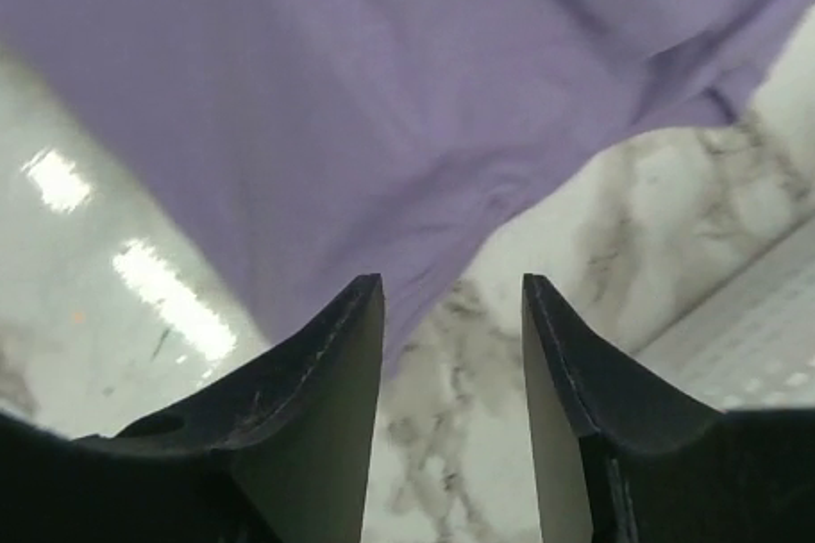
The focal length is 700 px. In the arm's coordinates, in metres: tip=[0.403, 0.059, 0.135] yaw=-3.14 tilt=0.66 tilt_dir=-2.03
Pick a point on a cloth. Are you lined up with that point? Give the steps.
Cloth: at (354, 6)
Going straight down, the gripper lands at: (356, 164)
Error right in the picture: about 0.002 m
Error up in the picture: about 0.056 m
Picture right, in the arm's axes = (cos(yaw), sin(yaw)) = (cos(-3.14), sin(-3.14)) = (-1.000, -0.002)
Picture up, in the arm's axes = (-sin(yaw), cos(yaw)) = (0.002, -1.000)
Move = error right * picture right + error up * picture up = 0.002 * (-1.000, -0.002) + 0.056 * (0.002, -1.000) = (-0.002, -0.056) m
Target = tip + move = (0.403, 0.059) + (-0.002, -0.056) = (0.401, 0.003) m
Distance to move = sqrt((-0.002)^2 + (-0.056)^2) = 0.056 m
Lined up (within 0.02 m)? 0.056 >= 0.02, so no
